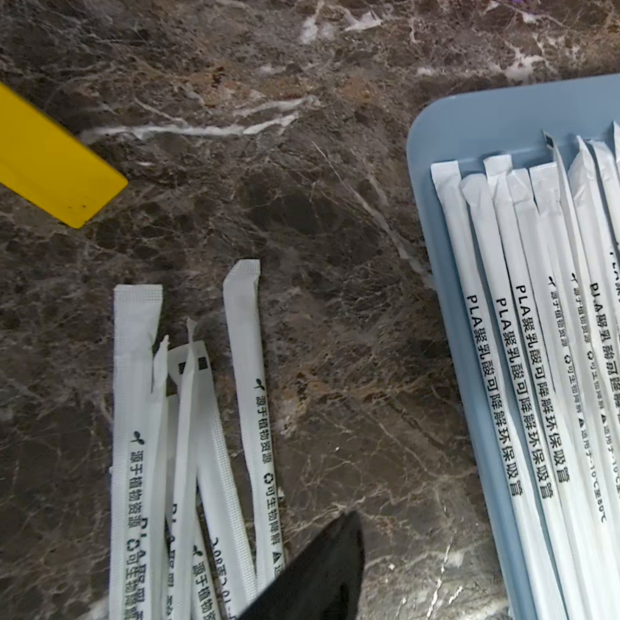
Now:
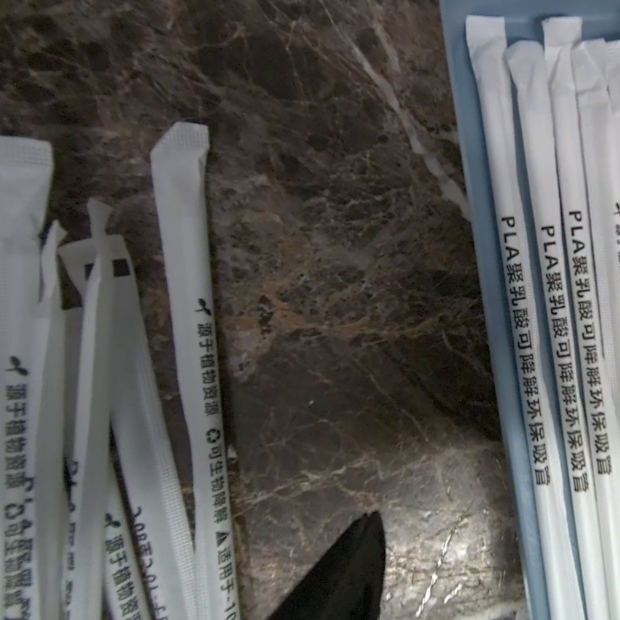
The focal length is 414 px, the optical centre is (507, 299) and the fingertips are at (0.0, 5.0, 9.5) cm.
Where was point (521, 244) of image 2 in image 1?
[483, 314]
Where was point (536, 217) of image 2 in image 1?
[492, 293]
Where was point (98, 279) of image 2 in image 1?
[191, 372]
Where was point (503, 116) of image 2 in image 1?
[462, 227]
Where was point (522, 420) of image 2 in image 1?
[496, 445]
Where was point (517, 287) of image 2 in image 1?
[483, 345]
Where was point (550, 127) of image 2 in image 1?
[496, 229]
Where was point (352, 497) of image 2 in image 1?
[371, 520]
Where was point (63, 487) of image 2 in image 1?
[166, 524]
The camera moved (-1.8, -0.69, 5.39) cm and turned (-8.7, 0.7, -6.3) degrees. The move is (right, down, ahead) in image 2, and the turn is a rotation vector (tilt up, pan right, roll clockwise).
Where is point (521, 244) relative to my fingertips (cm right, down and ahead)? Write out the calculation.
Match in image 1: (483, 314)
Lens distortion: small
Corrected for the turn = (483, 314) rotated by (8.7, -0.7, 6.3) degrees = (480, 248)
Parallax in x = 480 - 521 = -41 px
Pixels from centre = 480 - 507 = -27 px
Depth = (focal length * move right - pixels from centre * move ahead) / parallax = (414 * (-1.8) - (-27) * 5.39) / (-41) = (-745.2 - (-145.53)) / (-41) = -599.67 / (-41) = 14.6 cm
Right of the camera = (x - centre x) * depth / focal length = (521 - 507) * 14.6 / 414 = 0.5 cm
Down from the camera = (y - centre y) * depth / focal length = (244 - 299) * 14.6 / 414 = -1.9 cm
Offset = (right, down, depth) - fingertips = (0.5, -1.9, 14.6) - (0.0, 5.0, 9.5) = (0.5, -6.9, 5.1) cm
Between the fingers? no
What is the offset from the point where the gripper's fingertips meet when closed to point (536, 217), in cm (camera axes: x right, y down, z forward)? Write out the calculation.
Match in image 1: (492, 293)
Lens distortion: small
Corrected for the turn = (492, 293) rotated by (8.7, -0.7, 6.3) degrees = (491, 228)
Parallax in x = 491 - 536 = -45 px
Pixels from centre = 491 - 507 = -16 px
Depth = (focal length * move right - pixels from centre * move ahead) / parallax = (414 * (-1.8) - (-16) * 5.39) / (-45) = (-745.2 - (-86.24)) / (-45) = -658.96 / (-45) = 14.6 cm
Right of the camera ≈ 1.0 cm
Down from the camera ≈ -2.7 cm
Offset = (right, down, depth) - fingertips = (1.0, -2.7, 14.6) - (0.0, 5.0, 9.5) = (1.0, -7.7, 5.1) cm
Between the fingers? no
